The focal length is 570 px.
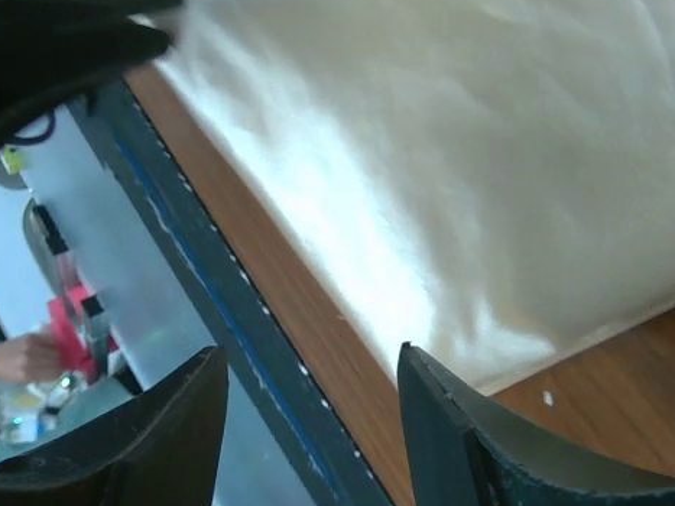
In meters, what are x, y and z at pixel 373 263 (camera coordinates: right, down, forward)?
(0.014, 0.005, 0.228)

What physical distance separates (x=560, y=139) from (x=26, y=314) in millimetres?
2501

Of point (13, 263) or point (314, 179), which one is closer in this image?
point (314, 179)

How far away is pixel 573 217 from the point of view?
0.488 ft

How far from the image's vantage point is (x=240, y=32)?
0.765 feet

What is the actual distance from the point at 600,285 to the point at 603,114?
45 mm

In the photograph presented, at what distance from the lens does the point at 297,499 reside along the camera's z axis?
17.50 inches

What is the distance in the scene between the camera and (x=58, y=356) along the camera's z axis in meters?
1.03

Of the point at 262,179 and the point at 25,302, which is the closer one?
the point at 262,179

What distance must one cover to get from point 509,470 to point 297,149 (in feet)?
0.61

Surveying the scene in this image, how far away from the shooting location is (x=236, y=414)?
475 millimetres

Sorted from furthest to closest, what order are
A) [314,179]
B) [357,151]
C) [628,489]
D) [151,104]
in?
[151,104], [314,179], [357,151], [628,489]

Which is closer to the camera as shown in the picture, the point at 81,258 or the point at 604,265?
the point at 604,265

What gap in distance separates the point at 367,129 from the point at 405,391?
0.326 feet

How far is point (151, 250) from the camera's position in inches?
18.51

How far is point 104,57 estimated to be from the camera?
22.3 cm

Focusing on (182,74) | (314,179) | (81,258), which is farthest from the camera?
(81,258)

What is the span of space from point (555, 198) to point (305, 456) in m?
0.29

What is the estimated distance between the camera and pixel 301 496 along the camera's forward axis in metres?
0.43

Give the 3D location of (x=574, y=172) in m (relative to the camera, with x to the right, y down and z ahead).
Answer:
(0.058, -0.020, 0.143)

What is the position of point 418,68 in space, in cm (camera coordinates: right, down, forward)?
(2.3, -5.3, 16.8)

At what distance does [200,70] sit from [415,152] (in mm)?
132

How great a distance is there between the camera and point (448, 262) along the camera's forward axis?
0.19 metres
